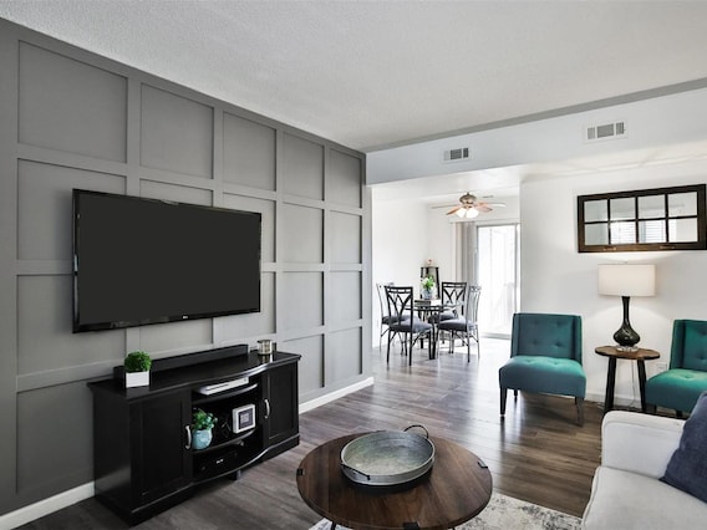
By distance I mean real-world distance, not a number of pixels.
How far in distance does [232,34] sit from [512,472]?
325 cm

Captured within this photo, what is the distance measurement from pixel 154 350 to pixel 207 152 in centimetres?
153

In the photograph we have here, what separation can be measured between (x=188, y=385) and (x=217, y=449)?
1.96 feet

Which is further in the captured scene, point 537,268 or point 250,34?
point 537,268

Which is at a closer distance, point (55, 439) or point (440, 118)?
point (55, 439)

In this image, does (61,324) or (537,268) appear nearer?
(61,324)

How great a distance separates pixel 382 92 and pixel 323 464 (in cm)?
266

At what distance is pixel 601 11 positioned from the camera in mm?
2234

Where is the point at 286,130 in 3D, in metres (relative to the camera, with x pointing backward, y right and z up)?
(-3.97, -0.62, 1.26)

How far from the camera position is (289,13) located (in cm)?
228

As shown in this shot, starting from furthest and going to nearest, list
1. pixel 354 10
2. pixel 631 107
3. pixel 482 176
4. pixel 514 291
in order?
pixel 514 291, pixel 482 176, pixel 631 107, pixel 354 10

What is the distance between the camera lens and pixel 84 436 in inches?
103

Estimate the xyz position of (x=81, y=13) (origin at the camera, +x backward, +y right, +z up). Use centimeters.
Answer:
(-230, -144, 134)

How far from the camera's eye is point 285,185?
3973 mm

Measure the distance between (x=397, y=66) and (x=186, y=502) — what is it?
3063 mm

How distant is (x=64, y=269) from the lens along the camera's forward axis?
8.37ft

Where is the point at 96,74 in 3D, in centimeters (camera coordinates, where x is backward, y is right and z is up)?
(-272, -161, 120)

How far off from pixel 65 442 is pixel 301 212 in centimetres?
252

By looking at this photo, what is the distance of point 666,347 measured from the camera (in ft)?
12.5

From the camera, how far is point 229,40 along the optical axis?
2562 mm

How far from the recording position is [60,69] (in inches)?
101

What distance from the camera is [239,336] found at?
11.6 feet

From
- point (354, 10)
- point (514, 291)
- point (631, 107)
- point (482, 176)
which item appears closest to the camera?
point (354, 10)
